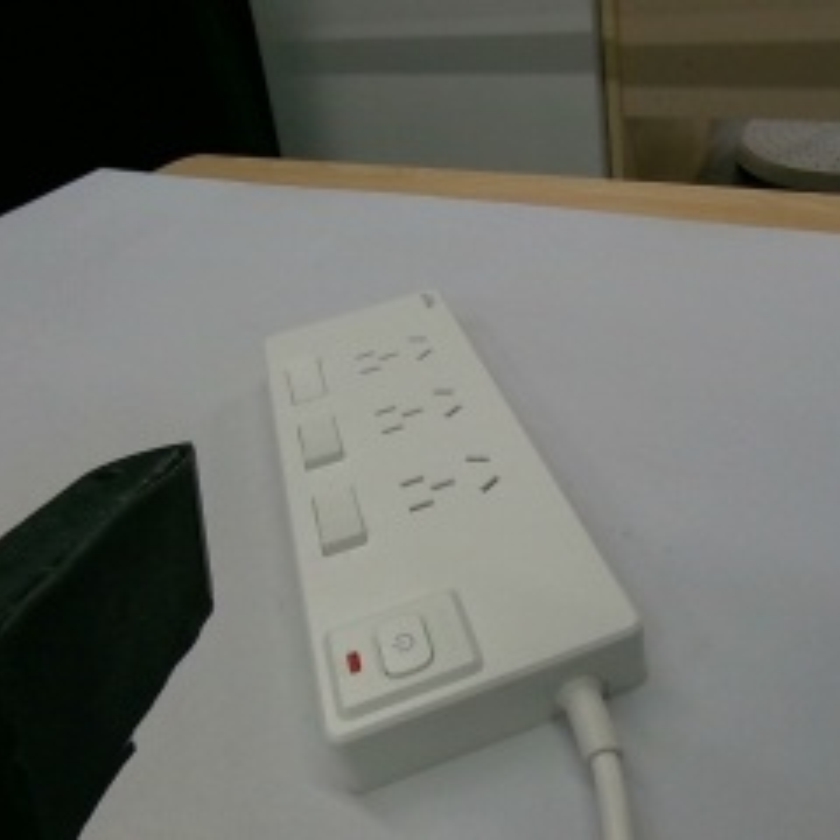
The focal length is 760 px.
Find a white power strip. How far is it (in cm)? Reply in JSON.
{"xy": [467, 603], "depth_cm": 21.0}
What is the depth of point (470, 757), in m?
0.201
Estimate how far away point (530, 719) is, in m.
0.202
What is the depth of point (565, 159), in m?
1.632
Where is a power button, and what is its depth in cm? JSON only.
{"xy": [404, 645], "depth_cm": 19.9}
